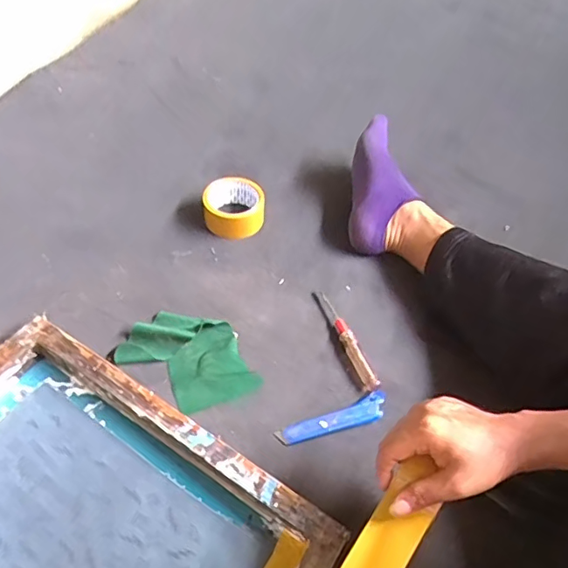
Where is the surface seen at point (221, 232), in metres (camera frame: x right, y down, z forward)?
(-0.096, -0.080, 0.816)

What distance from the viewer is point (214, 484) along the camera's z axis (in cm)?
59.0

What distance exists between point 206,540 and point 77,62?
3.078 ft

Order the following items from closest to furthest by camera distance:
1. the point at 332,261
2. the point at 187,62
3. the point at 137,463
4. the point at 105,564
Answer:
the point at 105,564
the point at 137,463
the point at 332,261
the point at 187,62

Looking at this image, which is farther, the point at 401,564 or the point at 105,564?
the point at 105,564

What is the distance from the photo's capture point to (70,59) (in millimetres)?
1069

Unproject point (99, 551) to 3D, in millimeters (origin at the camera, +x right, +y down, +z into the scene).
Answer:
(-190, 275, 546)

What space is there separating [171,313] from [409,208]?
1.214 ft

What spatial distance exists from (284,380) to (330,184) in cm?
38.4

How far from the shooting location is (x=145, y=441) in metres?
0.616

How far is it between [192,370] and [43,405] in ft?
0.592

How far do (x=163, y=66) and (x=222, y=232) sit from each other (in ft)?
1.594

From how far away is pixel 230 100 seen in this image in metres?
1.029

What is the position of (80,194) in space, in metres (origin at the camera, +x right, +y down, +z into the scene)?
(-0.328, -0.145, 0.858)

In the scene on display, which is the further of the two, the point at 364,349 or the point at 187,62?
the point at 187,62

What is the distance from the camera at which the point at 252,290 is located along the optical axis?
2.480 feet

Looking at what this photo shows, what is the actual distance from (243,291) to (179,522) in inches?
12.23

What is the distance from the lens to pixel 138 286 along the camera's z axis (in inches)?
29.66

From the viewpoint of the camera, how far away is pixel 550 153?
103.2 centimetres

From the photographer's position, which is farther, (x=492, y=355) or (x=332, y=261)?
(x=332, y=261)

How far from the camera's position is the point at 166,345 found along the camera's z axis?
26.89 inches

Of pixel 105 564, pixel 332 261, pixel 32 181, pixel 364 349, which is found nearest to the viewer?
pixel 105 564

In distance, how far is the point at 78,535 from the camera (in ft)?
1.823
